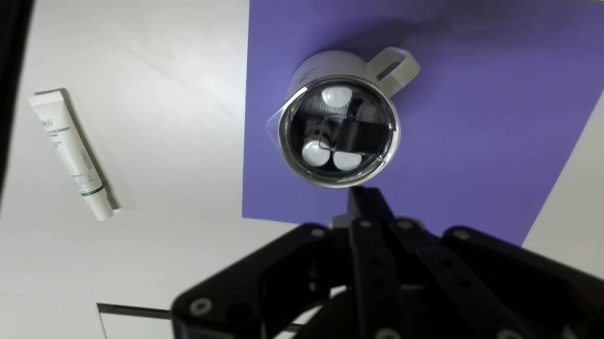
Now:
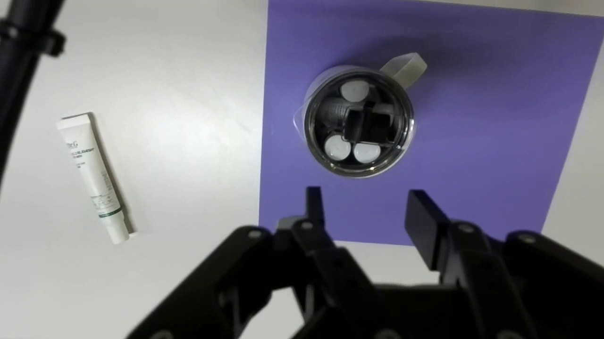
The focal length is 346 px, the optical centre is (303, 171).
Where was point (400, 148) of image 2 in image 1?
[382, 158]
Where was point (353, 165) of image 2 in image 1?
[332, 171]
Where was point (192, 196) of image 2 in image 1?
[174, 177]
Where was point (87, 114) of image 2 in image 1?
[59, 90]
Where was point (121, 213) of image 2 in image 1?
[103, 190]
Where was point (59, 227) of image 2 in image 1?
[43, 199]
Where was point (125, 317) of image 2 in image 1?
[115, 282]
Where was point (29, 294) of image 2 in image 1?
[22, 257]
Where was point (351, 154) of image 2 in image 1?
[330, 161]
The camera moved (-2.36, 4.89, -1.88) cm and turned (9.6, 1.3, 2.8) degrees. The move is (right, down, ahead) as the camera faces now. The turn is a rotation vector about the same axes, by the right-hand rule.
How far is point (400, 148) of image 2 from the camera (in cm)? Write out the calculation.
In image 1: (382, 158)
Lens distortion: small
With the camera's turn undone = (382, 158) rotated by (-9.6, -1.3, -2.8) degrees = (375, 212)
Shift in y = 212 - 148 = 64 px
Pixels from centre = 212 - 171 = 41 px
Depth = (focal length * move down - pixels from centre * move ahead) / shift = (346 * 4.89 - 41 * (-1.88)) / 64 = (1691.94 - (-77.08)) / 64 = 1769.02 / 64 = 27.6 cm
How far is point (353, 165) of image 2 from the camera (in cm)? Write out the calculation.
In image 1: (332, 171)
Lens distortion: small
With the camera's turn undone = (332, 171) rotated by (-9.6, -1.3, -2.8) degrees = (326, 228)
Shift in y = 228 - 165 = 63 px
Pixels from centre = 228 - 171 = 57 px
Depth = (focal length * move down - pixels from centre * move ahead) / shift = (346 * 4.89 - 57 * (-1.88)) / 63 = (1691.94 - (-107.16)) / 63 = 1799.1 / 63 = 28.6 cm
